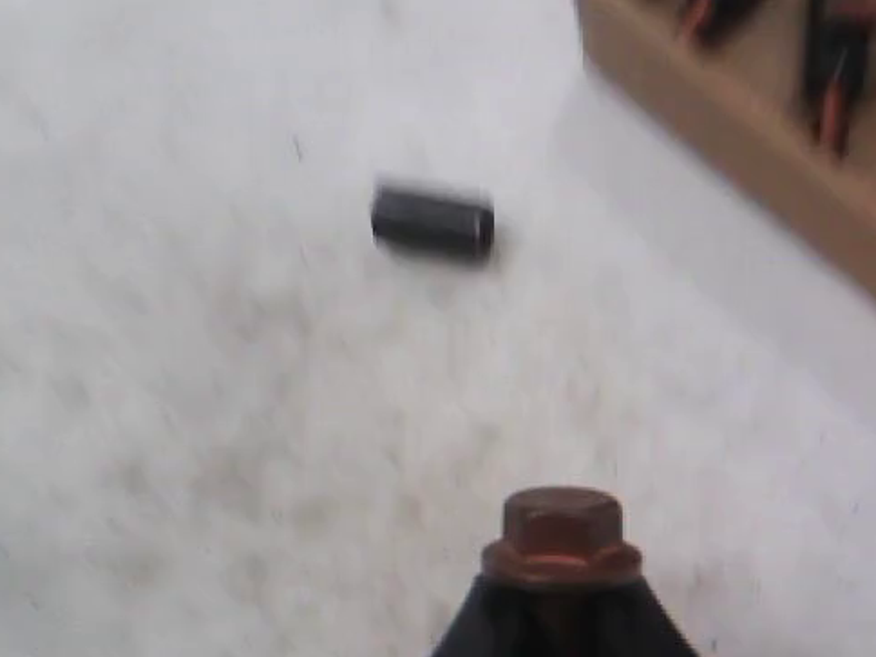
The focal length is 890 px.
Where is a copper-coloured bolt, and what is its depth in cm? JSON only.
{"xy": [561, 543], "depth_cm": 10.8}
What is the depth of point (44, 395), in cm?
28.3
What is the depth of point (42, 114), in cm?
31.2
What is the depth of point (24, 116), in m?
0.31
